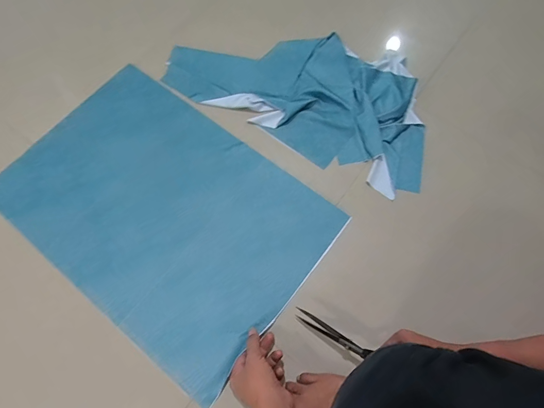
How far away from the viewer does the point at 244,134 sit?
0.742 meters

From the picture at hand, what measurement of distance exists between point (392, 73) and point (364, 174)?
0.834 ft

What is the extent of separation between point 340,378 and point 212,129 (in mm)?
541

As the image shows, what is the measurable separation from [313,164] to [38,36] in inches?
58.34

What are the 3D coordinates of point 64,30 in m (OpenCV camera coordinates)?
(-0.928, -0.776, 1.486)

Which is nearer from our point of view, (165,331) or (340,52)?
(165,331)

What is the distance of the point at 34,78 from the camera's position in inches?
58.45

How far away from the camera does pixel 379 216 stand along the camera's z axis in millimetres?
654

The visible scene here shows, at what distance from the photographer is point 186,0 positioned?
153.8 cm

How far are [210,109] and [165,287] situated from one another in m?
0.396

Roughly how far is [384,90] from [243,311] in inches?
21.68

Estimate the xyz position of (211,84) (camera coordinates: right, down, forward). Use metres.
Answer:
(-0.141, -0.277, 0.774)

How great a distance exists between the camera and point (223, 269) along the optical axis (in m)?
0.655

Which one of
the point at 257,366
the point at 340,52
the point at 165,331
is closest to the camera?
the point at 257,366

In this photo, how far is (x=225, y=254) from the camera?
66.4 cm

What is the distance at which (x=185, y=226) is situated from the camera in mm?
671

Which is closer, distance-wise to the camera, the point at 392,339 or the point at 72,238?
the point at 392,339

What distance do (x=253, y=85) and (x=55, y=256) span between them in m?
0.547

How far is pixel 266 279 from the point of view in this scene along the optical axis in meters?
0.645

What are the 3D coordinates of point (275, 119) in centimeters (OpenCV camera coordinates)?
(0.9, -18.7, 74.0)

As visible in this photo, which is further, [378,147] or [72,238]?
[378,147]

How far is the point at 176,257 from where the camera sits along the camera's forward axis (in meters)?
0.657

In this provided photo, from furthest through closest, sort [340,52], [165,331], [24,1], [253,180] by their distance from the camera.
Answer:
[24,1] > [340,52] > [253,180] > [165,331]
